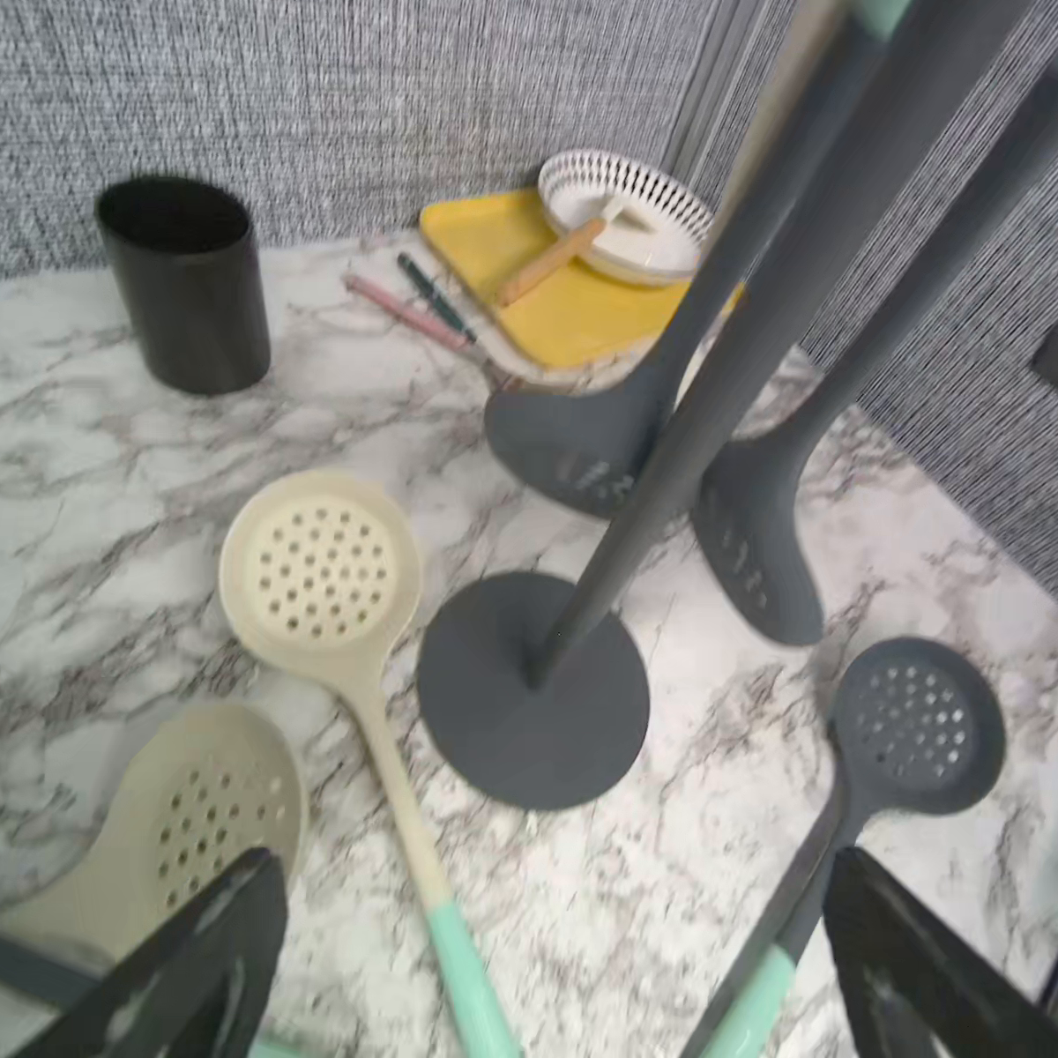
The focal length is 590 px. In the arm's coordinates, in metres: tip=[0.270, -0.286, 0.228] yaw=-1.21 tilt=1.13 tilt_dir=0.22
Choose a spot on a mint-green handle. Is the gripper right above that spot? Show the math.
Mint-green handle: at (480, 1019)
Spot straight below the gripper: (406, 962)
Error right in the picture ~ 0.033 m
Error up in the picture ~ -0.019 m
Picture right, in the arm's axes = (cos(yaw), sin(yaw)) = (cos(-1.21), sin(-1.21)) = (0.353, -0.936)
Picture up, in the arm's axes = (-sin(yaw), cos(yaw)) = (0.936, 0.353)
Move = error right * picture right + error up * picture up = 0.033 * (0.353, -0.936) + (-0.019) * (0.936, 0.353) = (-0.006, -0.038) m
Goal = tip + move = (0.270, -0.286) + (-0.006, -0.038) = (0.264, -0.324) m
Length of the move = sqrt((-0.006)**2 + (-0.038)**2) = 0.038 m
Lined up (within 0.02 m)? 0.038 >= 0.02, so no
